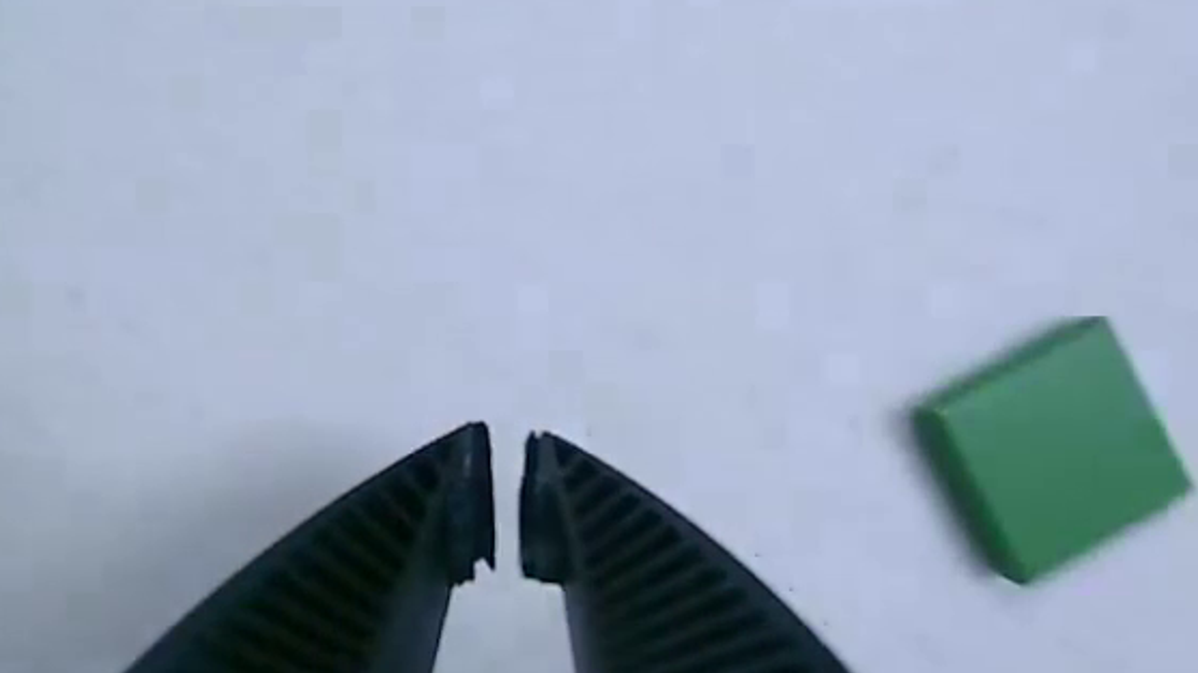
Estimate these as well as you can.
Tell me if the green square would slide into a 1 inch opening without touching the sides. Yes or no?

no

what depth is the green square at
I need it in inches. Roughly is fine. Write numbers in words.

seven inches

